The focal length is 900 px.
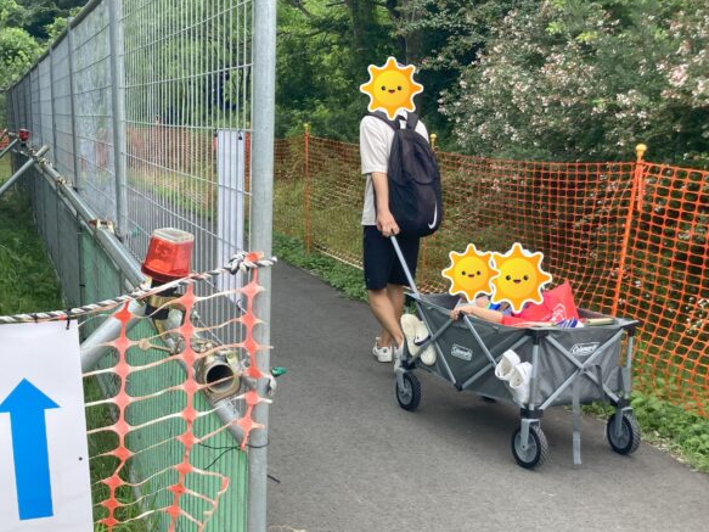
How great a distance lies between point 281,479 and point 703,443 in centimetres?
231

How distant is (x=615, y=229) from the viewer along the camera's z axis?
720cm

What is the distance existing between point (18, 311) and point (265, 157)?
531 cm

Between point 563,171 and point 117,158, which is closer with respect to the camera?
point 117,158

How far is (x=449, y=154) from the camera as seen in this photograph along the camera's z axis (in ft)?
31.6

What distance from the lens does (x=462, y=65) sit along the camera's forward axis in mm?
15717

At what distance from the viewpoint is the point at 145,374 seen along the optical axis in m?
3.24

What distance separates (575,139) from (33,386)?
7.27 metres

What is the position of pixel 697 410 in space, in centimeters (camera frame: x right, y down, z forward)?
(201, 86, 545)

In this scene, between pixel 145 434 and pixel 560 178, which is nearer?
pixel 145 434

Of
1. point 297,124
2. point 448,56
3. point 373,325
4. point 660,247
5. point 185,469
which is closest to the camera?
point 185,469

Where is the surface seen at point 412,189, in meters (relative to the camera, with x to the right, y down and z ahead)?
(0.37, -0.48, 5.90)

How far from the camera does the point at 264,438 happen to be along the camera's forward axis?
2.10 m

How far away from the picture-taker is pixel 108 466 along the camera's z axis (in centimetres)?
401

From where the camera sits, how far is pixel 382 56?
60.8 ft

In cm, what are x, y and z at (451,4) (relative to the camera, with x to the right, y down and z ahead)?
(158, -431, 1558)

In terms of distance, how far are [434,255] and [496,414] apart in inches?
173

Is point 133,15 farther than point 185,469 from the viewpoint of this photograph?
Yes

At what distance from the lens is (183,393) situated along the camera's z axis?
8.97 feet

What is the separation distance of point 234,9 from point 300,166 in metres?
10.6

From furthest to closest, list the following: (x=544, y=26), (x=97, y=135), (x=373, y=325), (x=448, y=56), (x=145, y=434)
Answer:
1. (x=448, y=56)
2. (x=544, y=26)
3. (x=373, y=325)
4. (x=97, y=135)
5. (x=145, y=434)

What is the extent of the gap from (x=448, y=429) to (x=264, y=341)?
338cm

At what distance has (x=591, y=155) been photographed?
329 inches
